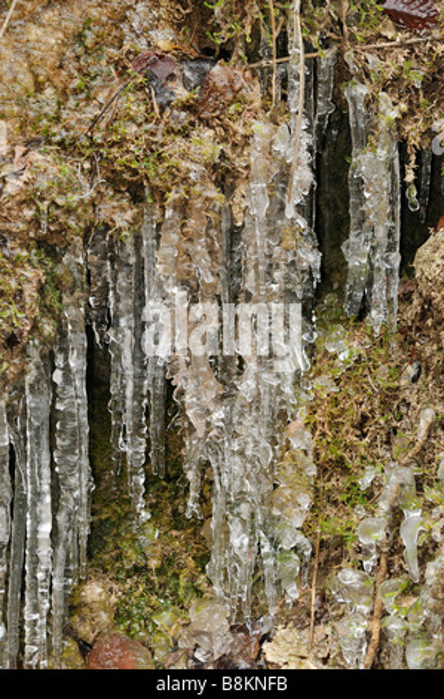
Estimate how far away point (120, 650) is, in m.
2.469
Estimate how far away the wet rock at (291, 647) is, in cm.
236.7
